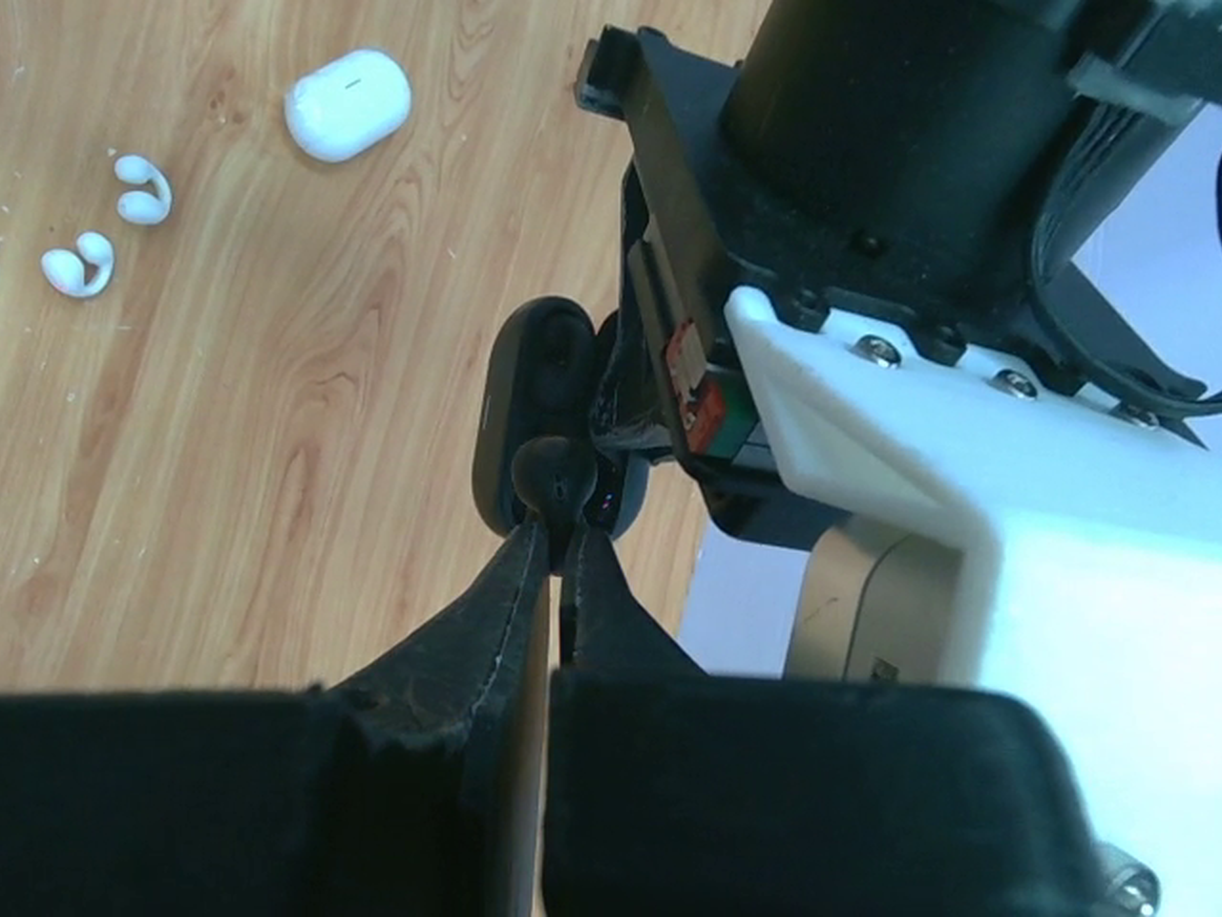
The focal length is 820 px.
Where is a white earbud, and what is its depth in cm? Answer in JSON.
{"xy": [140, 205], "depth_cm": 34.2}
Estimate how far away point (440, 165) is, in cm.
45.2
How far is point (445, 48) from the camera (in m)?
0.446
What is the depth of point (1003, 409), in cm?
8.7
